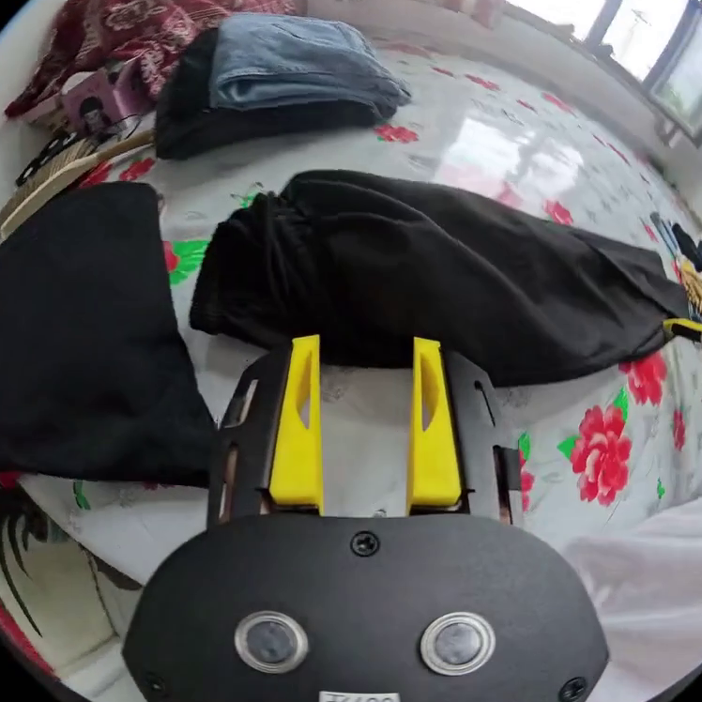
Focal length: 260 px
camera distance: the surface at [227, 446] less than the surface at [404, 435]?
yep
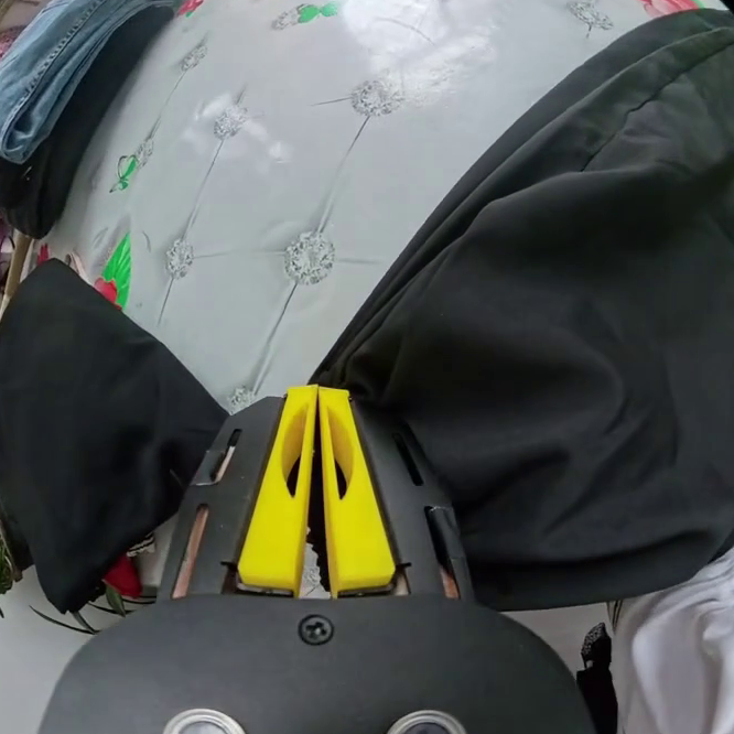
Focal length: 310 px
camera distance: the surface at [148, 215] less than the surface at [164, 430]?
nope
